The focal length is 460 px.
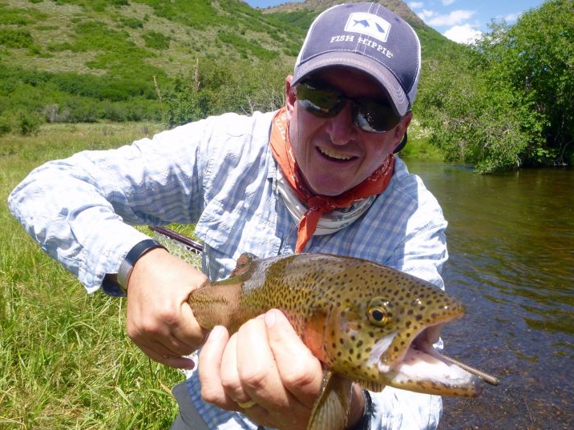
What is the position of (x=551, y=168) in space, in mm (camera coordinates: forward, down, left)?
(23143, -2359, -13409)

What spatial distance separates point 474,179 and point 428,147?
9.85 metres

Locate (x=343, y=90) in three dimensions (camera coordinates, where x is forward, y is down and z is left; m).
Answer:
(2.18, -0.59, -0.27)

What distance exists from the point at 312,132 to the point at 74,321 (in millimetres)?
2931

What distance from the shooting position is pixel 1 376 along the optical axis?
10.6 ft

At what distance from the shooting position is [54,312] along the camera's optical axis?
3950 mm

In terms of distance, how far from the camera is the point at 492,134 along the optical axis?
2264 cm

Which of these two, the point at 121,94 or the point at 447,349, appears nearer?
the point at 447,349

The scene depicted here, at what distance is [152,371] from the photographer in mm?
3462

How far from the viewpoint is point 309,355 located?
144 cm

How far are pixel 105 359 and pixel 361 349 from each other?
287 cm

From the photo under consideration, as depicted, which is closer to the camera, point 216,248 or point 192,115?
point 216,248

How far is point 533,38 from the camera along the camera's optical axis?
23911 millimetres

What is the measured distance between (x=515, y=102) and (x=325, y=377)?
2618 centimetres

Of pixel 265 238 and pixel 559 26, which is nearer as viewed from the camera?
pixel 265 238

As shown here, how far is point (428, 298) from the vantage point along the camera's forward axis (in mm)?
1418

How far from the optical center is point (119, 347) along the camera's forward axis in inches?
150

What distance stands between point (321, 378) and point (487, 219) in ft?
41.4

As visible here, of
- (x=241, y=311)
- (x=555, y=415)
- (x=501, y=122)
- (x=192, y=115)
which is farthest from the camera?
(x=192, y=115)

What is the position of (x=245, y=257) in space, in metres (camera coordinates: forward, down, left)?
(2.16, 0.20, 0.19)

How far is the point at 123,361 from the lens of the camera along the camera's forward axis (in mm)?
3476

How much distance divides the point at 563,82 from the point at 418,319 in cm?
2696

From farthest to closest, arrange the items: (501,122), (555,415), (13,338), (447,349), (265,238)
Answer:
(501,122) > (447,349) > (555,415) > (13,338) > (265,238)
